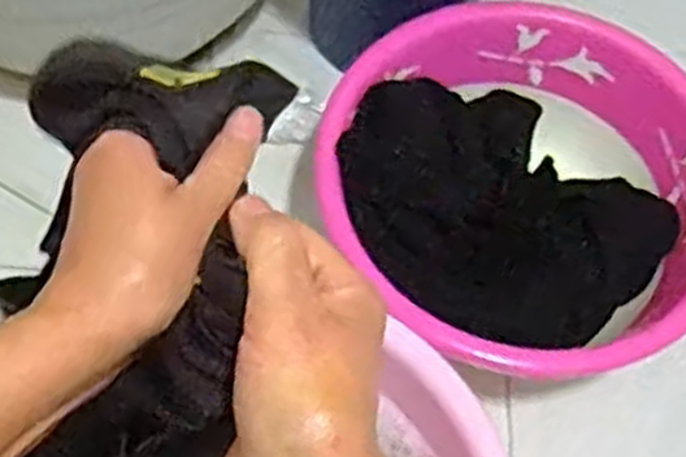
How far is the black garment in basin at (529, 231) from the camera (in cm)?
88.4
